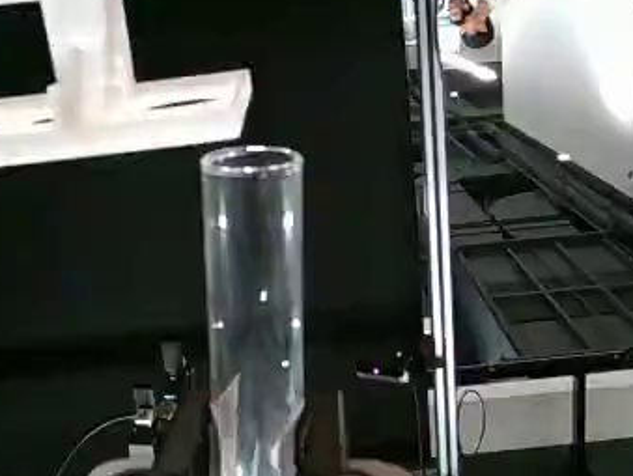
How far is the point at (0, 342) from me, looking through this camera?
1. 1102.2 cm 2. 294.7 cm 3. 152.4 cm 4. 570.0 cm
3.

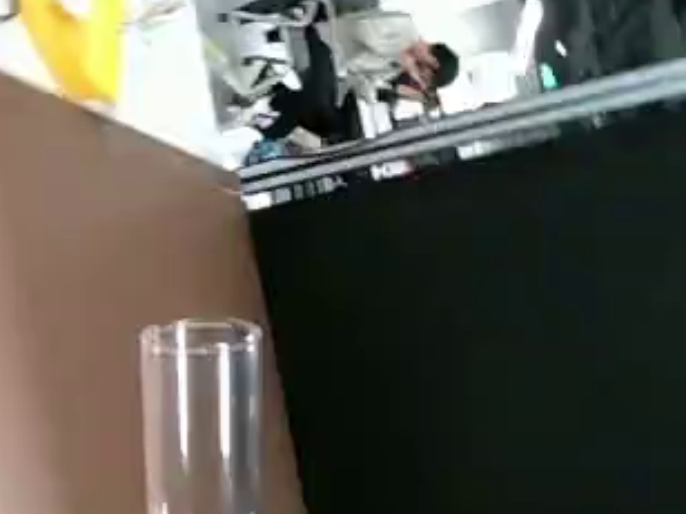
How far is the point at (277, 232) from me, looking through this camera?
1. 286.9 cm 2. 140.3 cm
2.

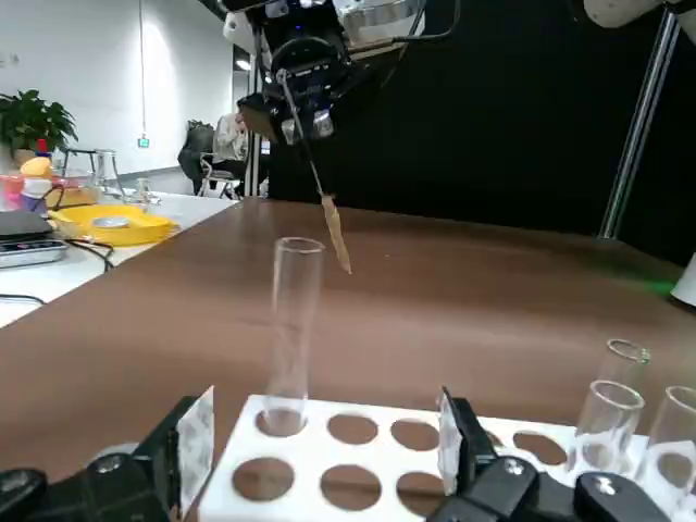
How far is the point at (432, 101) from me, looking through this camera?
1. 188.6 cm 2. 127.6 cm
2.

